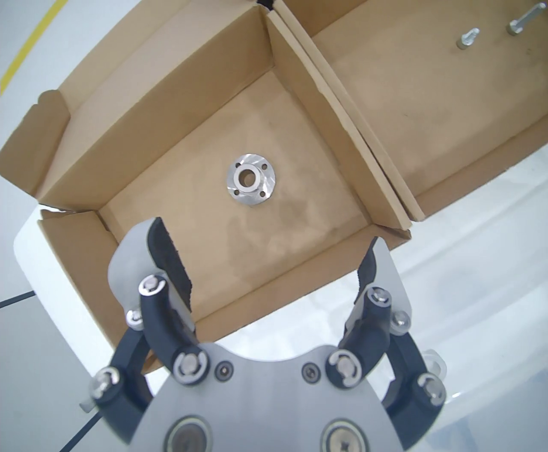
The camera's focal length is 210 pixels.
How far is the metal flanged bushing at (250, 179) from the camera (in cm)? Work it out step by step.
Actual size ~ 5.4 cm
Edges: (245, 203), (257, 155)
Size in pixels = sqrt((257 - 245)**2 + (203 - 155)**2) = 49 px
Distance = focal length * actual size / size in pixels = 210 * 5.4 / 49 = 23.1 cm
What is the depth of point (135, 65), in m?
0.242
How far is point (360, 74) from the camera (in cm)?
20.2
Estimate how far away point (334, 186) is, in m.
0.220
